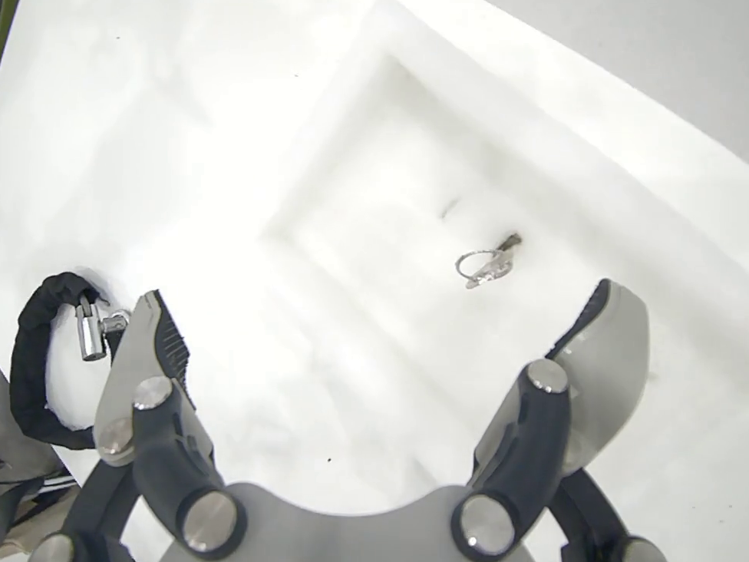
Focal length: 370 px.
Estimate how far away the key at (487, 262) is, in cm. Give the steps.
True size ≈ 3.0 cm
Edges: (459, 275), (513, 252)
Size in the image = √((513 − 459)² + (275 − 252)²) = 59 px
Distance = focal length × true size / size in the image = 370 × 3.0 / 59 = 18.8 cm
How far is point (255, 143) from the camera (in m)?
0.256
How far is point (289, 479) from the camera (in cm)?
28.4
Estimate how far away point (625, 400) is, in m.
0.079
